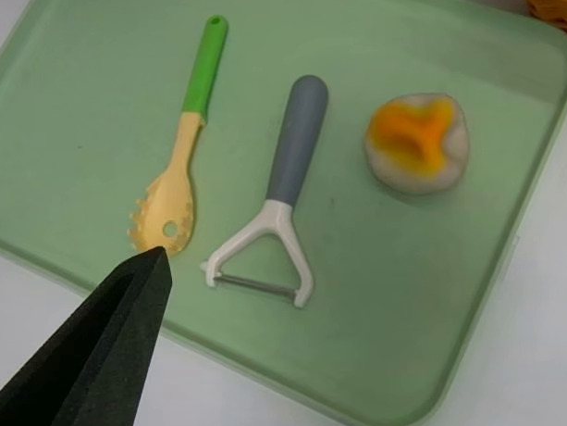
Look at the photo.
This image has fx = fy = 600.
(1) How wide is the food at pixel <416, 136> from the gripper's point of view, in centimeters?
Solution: 5.8 cm
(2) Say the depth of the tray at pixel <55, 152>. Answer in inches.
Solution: 16.2 in
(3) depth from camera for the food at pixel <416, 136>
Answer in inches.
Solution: 12.8 in
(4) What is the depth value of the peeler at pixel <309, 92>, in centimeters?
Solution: 36.8 cm
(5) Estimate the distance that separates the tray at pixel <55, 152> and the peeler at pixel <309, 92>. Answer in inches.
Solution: 7.3 in
